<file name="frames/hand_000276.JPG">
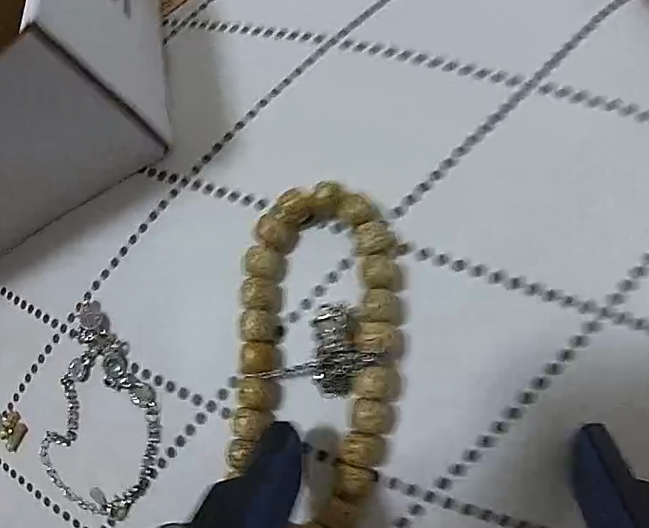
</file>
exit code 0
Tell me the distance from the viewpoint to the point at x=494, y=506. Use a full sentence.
The distance from the camera to the point at x=494, y=506 is 0.114 meters.
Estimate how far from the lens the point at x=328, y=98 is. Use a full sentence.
The point at x=328, y=98 is at a depth of 0.154 meters.
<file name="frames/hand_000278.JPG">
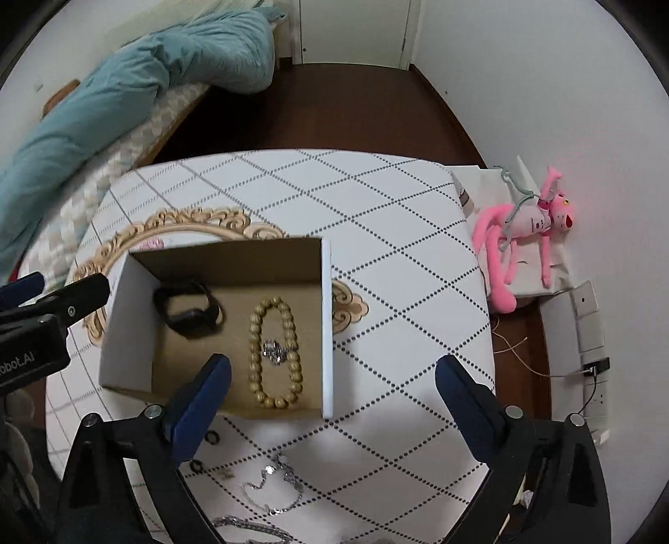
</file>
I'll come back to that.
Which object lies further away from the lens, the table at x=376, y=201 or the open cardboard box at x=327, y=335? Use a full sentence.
Looking at the table at x=376, y=201 and the open cardboard box at x=327, y=335, the one further back is the table.
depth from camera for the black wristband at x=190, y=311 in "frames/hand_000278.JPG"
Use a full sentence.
Seen from the camera, the black wristband at x=190, y=311 in "frames/hand_000278.JPG" lies at a depth of 0.187 meters.
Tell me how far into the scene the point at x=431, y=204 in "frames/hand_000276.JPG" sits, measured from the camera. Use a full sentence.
The point at x=431, y=204 in "frames/hand_000276.JPG" has a depth from the camera of 0.137 meters.
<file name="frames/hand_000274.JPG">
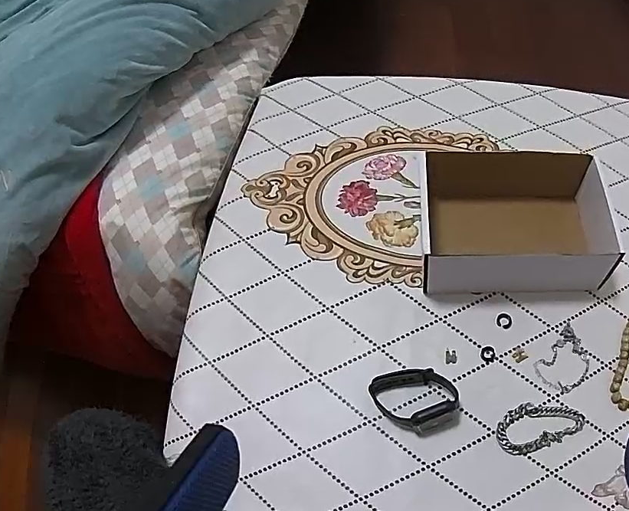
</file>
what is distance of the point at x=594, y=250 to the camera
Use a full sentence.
The point at x=594, y=250 appears at a camera distance of 0.401 meters.
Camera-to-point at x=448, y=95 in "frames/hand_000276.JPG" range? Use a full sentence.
Seen from the camera, the point at x=448, y=95 in "frames/hand_000276.JPG" lies at a depth of 0.144 meters.
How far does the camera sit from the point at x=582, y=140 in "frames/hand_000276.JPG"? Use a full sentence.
In camera coordinates, the point at x=582, y=140 in "frames/hand_000276.JPG" has a depth of 0.130 meters.
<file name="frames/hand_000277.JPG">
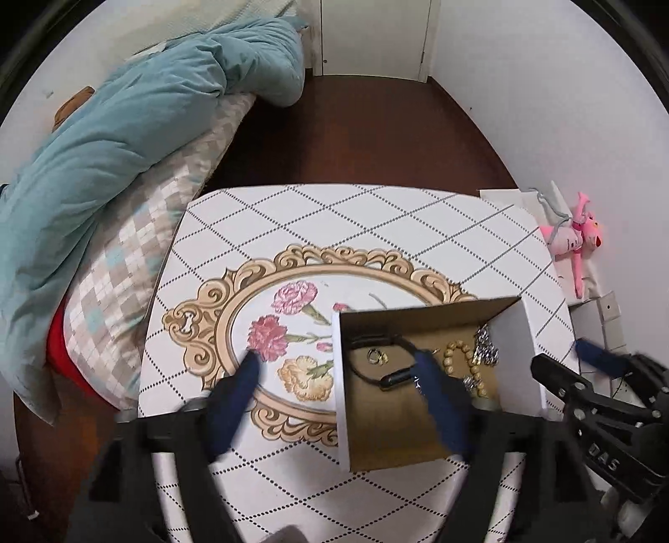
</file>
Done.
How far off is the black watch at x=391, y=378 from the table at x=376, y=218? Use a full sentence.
A straight line from the table at x=376, y=218 to the black watch at x=391, y=378 would be 0.199 meters long.
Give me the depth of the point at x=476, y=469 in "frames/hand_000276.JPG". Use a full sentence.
Looking through the camera, the point at x=476, y=469 in "frames/hand_000276.JPG" is about 0.118 meters away.
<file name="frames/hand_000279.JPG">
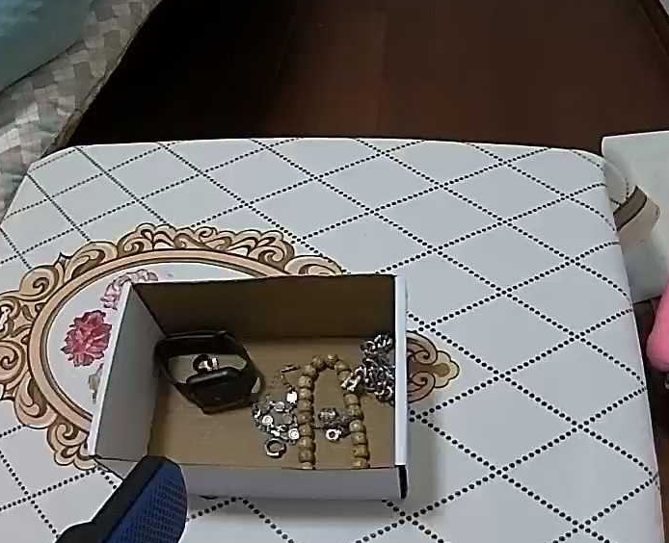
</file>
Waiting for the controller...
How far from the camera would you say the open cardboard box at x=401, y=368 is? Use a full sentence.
From the lens, the open cardboard box at x=401, y=368 is about 0.316 meters away.
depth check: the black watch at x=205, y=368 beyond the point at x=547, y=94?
No
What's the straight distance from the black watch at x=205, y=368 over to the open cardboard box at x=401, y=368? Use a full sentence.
Between the black watch at x=205, y=368 and the open cardboard box at x=401, y=368, the distance is 0.154 meters.
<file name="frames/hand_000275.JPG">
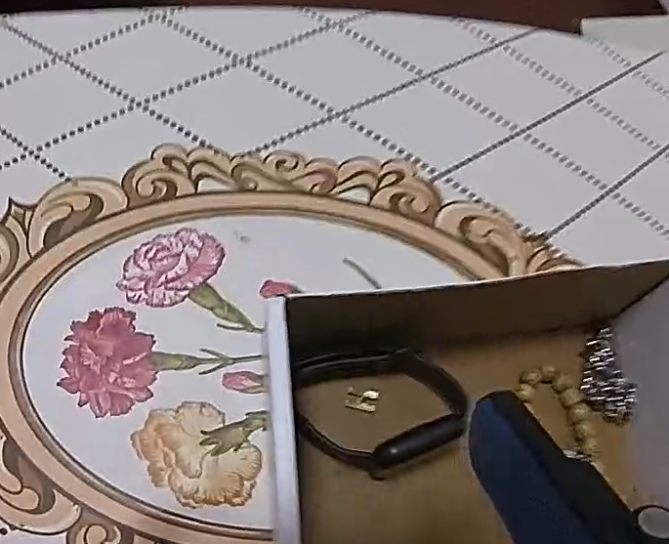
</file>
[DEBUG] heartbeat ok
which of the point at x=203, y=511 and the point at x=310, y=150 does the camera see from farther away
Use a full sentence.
Given the point at x=203, y=511 and the point at x=310, y=150, the farther one from the lens is the point at x=310, y=150.
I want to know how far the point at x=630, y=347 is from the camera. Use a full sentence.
The point at x=630, y=347 is at a depth of 0.263 meters.
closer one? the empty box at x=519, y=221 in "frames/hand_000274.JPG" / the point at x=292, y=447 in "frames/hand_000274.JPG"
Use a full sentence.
Of the two, the empty box at x=519, y=221 in "frames/hand_000274.JPG" and the point at x=292, y=447 in "frames/hand_000274.JPG", the one nearest the camera is the point at x=292, y=447 in "frames/hand_000274.JPG".
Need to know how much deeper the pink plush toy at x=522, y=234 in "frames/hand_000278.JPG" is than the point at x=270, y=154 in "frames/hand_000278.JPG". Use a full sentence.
Seen from the camera, the pink plush toy at x=522, y=234 in "frames/hand_000278.JPG" lies further off than the point at x=270, y=154 in "frames/hand_000278.JPG" by about 0.224 meters.
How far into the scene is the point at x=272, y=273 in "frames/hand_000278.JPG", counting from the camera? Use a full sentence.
The camera sees the point at x=272, y=273 in "frames/hand_000278.JPG" at a depth of 0.218 meters.
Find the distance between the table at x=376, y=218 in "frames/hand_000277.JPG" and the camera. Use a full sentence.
The scene depth at the table at x=376, y=218 in "frames/hand_000277.JPG" is 0.315 meters.
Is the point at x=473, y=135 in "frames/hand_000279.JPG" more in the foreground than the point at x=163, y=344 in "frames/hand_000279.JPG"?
No
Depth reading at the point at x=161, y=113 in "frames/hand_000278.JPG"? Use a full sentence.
From the lens, the point at x=161, y=113 in "frames/hand_000278.JPG" is about 0.430 meters away.
